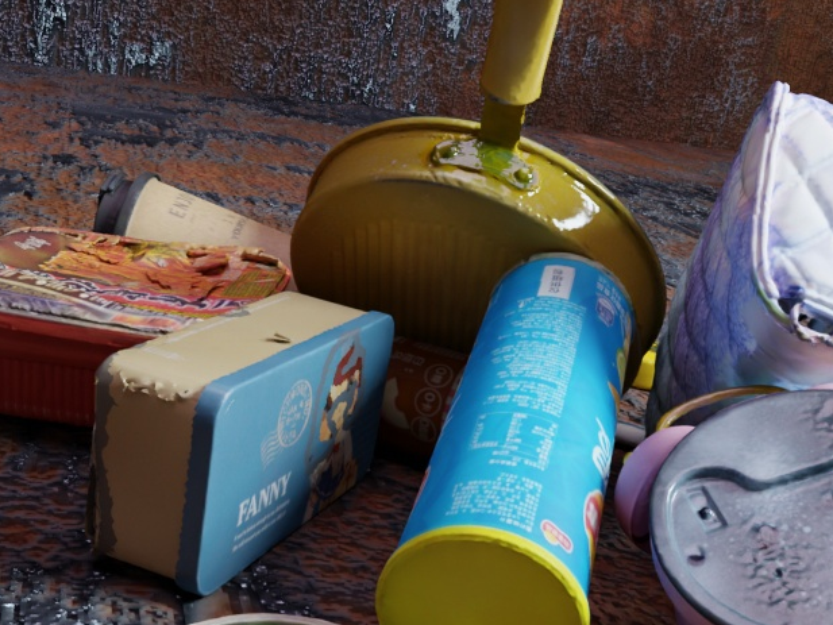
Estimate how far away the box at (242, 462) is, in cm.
51.8
